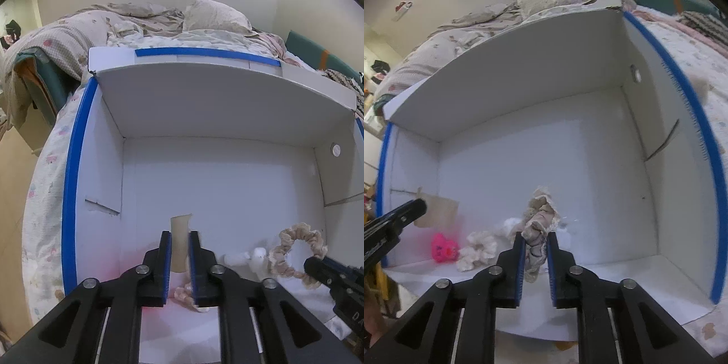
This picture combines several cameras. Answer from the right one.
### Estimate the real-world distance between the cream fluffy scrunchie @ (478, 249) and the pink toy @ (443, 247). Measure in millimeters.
61 mm

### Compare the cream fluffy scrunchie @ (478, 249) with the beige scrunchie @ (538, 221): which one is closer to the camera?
The beige scrunchie

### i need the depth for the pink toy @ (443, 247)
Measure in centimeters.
20.1 cm

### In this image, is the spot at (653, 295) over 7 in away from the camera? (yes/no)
No

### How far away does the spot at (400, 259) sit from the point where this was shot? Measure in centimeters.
16.0 cm

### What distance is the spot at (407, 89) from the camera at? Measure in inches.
8.1 in

